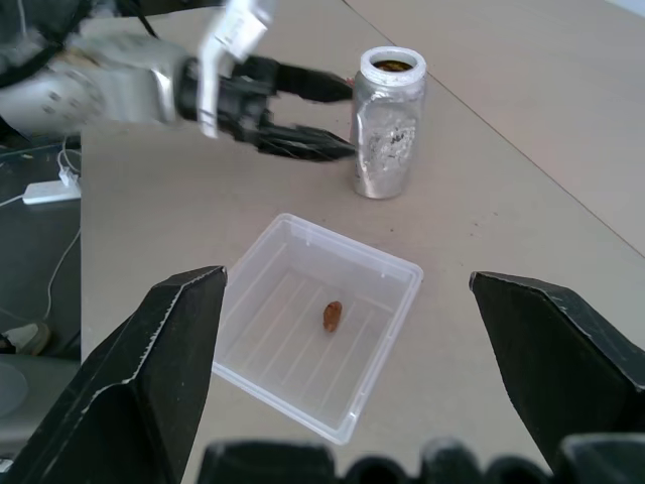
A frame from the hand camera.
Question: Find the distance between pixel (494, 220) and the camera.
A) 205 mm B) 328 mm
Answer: B)

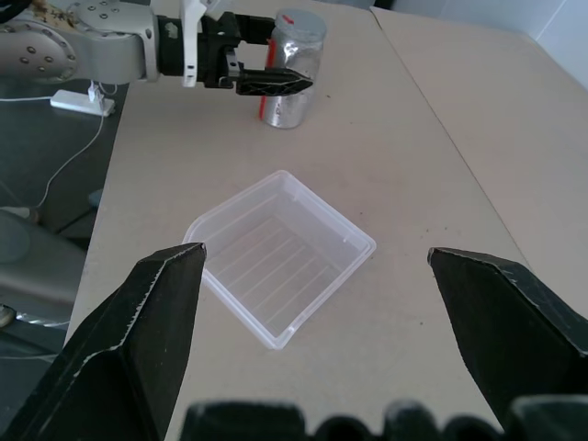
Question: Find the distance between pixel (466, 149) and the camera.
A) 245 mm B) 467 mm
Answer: B)

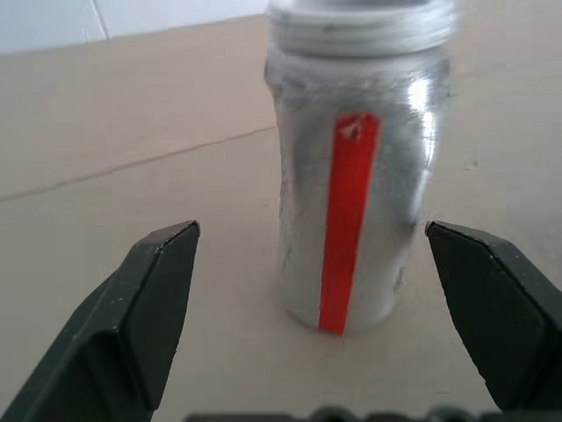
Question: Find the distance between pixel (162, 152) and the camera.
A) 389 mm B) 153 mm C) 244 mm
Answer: C)

